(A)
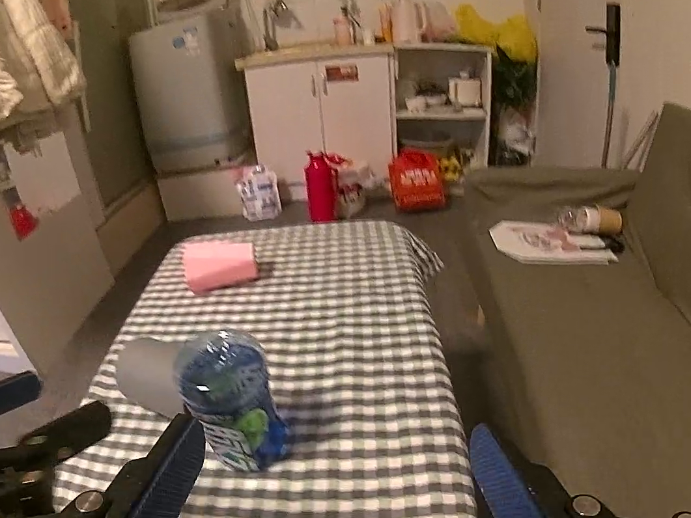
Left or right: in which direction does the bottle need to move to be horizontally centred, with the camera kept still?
Right

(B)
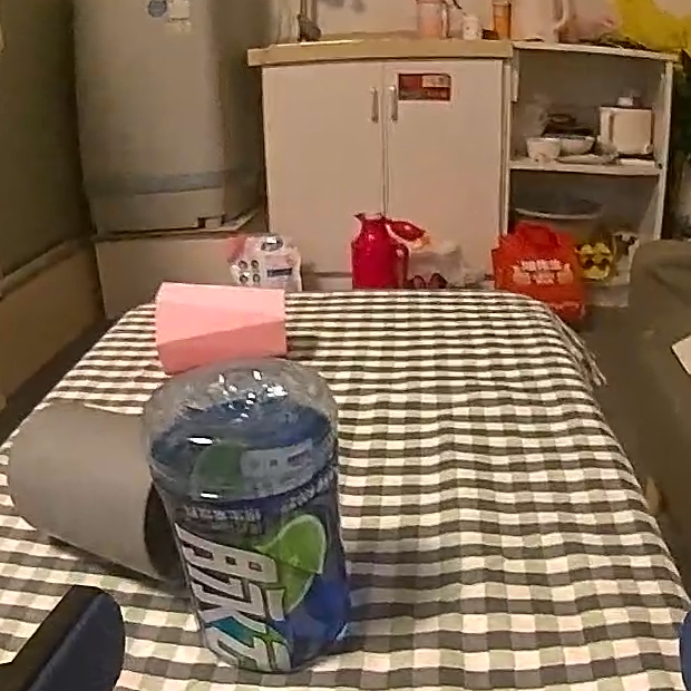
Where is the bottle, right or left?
Left

